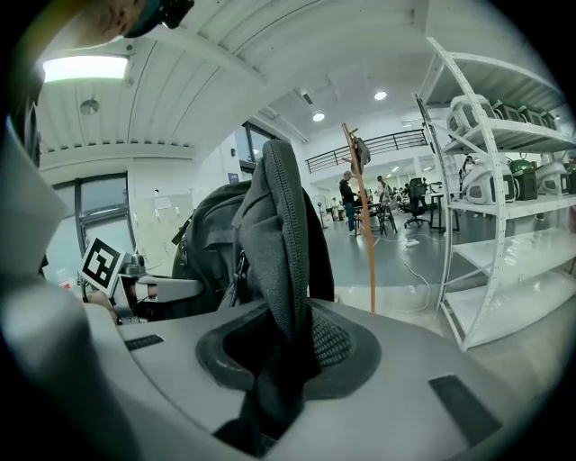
Query: the spot at pixel (357, 165) further from lens than the spot at pixel (368, 306)
Reply YES or NO.
Result: NO
Query: Next: the spot at pixel (251, 157) or the spot at pixel (326, 146), which is closer to the camera? Tell me briefly.
Result: Looks like the spot at pixel (251, 157).
Query: Is the spot at pixel (401, 160) out past 30 feet from the camera? Reply YES or NO.
Result: NO
Query: Depth ordering question: the spot at pixel (368, 294) in front of the spot at pixel (380, 257) relative to the camera? Reply YES or NO.
Result: YES
Query: distance the spot at pixel (368, 306) and the spot at pixel (251, 157)
Tell me briefly.
Result: Looks like 15.7 feet.
